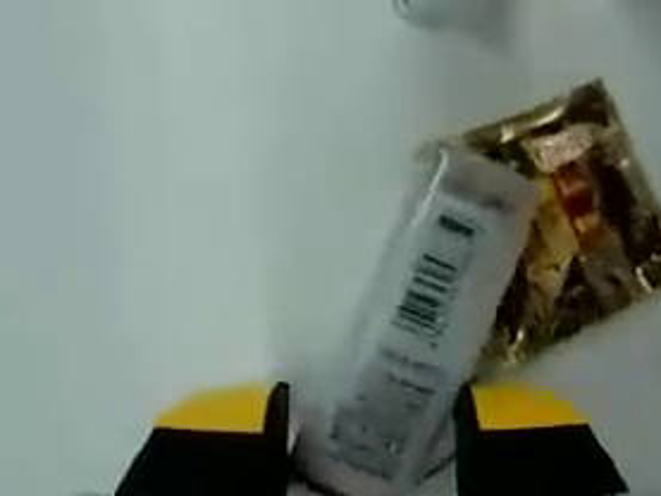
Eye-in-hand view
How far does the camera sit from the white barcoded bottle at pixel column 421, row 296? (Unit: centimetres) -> 10.0 centimetres
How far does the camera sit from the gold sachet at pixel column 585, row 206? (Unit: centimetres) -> 12.7 centimetres
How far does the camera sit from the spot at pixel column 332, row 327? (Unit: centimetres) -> 13.2 centimetres
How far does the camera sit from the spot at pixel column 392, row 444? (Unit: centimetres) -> 10.1 centimetres
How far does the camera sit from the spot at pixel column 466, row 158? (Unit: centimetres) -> 10.3 centimetres
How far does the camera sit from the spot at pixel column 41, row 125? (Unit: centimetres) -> 14.4 centimetres
